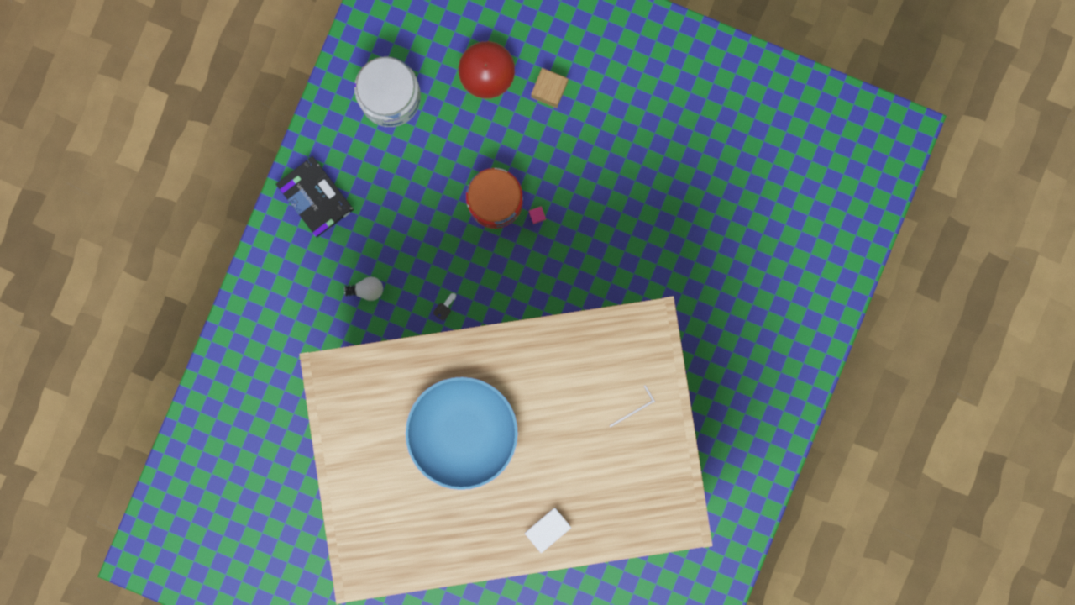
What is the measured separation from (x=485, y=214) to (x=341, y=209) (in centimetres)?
21.3

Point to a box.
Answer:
(314, 197)

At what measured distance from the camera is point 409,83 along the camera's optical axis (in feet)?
9.872

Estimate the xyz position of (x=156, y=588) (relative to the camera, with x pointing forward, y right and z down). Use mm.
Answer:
(3079, -532, 400)

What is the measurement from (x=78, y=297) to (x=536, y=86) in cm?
120.4

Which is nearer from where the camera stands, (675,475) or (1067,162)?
(675,475)

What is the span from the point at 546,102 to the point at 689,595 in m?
0.719

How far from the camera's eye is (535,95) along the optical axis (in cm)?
307.5

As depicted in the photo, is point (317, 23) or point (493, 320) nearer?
point (493, 320)

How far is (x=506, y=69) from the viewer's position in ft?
10.009

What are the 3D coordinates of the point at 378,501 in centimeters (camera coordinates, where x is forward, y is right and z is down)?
(252.2, -18.2, 22.7)

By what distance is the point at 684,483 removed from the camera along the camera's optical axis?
252.3cm

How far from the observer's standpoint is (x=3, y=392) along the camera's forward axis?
3905 mm

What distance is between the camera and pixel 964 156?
3927mm

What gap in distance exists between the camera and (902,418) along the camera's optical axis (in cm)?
390.4

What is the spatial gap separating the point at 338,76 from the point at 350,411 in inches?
29.13

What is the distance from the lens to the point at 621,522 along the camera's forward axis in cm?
252.1
